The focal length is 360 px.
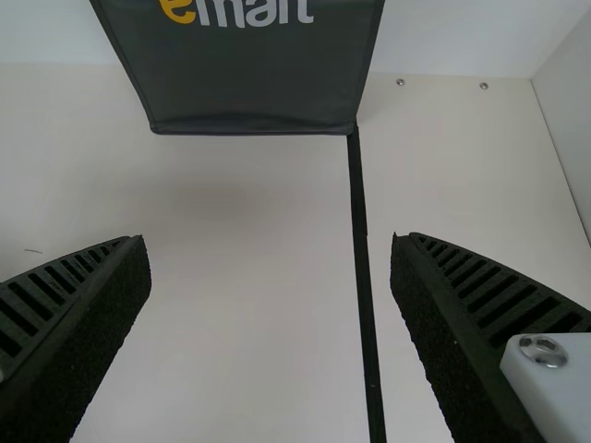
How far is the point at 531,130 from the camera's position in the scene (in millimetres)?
561

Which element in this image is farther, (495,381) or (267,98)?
(267,98)

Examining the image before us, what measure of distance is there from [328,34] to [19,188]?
445 mm

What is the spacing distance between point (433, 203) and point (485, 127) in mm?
172

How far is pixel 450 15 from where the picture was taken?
0.508 metres

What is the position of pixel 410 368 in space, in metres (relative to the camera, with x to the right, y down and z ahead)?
(0.129, 0.166, 0.406)

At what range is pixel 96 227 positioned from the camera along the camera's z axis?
0.462 meters

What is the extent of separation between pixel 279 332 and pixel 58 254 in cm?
29.1

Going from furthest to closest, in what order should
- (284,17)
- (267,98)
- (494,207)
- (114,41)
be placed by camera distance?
(494,207) > (267,98) > (114,41) > (284,17)

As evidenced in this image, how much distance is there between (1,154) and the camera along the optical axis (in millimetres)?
504

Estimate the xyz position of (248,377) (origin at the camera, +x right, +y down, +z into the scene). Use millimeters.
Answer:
(-52, 171, 395)

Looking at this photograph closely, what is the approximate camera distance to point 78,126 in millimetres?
529

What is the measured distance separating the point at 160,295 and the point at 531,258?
18.59 inches

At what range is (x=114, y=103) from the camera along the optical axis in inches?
21.60

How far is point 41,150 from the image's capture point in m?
0.508

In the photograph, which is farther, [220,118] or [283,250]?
[220,118]

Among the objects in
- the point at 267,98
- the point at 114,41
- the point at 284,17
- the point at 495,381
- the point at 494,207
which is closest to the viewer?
the point at 495,381

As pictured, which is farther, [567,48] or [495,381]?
[567,48]

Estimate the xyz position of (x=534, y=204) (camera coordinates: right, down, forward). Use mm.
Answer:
(334, -24, 505)

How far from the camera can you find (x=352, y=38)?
39.0 centimetres

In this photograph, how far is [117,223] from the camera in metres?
0.465

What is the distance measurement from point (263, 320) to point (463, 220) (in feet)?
0.973

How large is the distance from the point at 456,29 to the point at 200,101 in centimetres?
38.6
